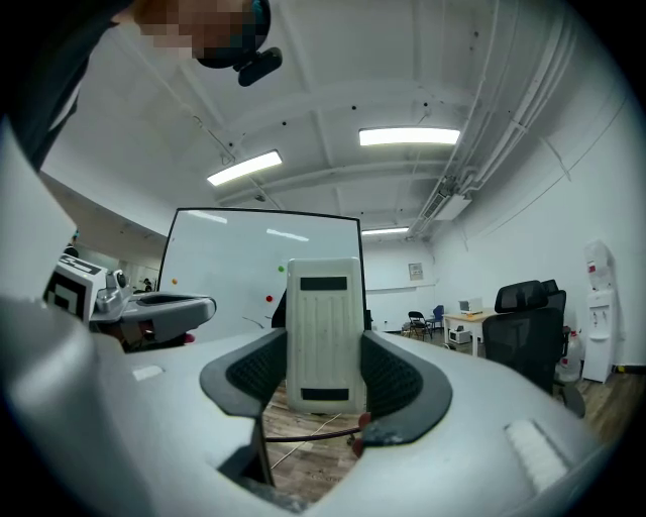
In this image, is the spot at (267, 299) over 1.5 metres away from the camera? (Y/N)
N.
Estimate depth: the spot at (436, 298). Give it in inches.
Approx. 158.0 inches.
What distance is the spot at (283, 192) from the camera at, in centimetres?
Approx. 300.4 centimetres.
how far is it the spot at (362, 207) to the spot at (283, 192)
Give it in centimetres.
Approx. 196.0 centimetres.
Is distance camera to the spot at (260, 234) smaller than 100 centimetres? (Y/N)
Y.
